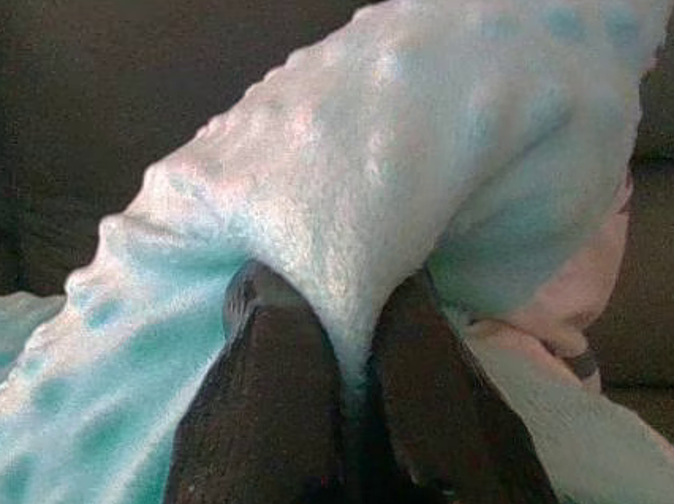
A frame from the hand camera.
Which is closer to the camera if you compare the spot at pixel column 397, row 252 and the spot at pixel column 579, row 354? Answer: The spot at pixel column 397, row 252 and the spot at pixel column 579, row 354 differ in depth, and the closer of them is the spot at pixel column 397, row 252.
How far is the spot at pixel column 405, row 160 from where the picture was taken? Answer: Relative to the camera, the spot at pixel column 405, row 160 sits at a depth of 3.6 in.
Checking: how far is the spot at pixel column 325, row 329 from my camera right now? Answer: The distance from the camera to the spot at pixel column 325, row 329 is 3.0 in.
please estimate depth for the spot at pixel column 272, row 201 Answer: The photo places the spot at pixel column 272, row 201 at a depth of 3.6 in.
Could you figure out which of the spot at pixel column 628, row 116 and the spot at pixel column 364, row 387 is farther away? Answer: Of the spot at pixel column 628, row 116 and the spot at pixel column 364, row 387, the camera is farther from the spot at pixel column 628, row 116.
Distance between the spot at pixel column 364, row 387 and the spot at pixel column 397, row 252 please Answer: The spot at pixel column 397, row 252 lies at a distance from the spot at pixel column 364, row 387 of about 0.7 in.
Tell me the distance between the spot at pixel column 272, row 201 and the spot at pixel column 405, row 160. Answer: The direct distance between the spot at pixel column 272, row 201 and the spot at pixel column 405, row 160 works out to 0.8 in.
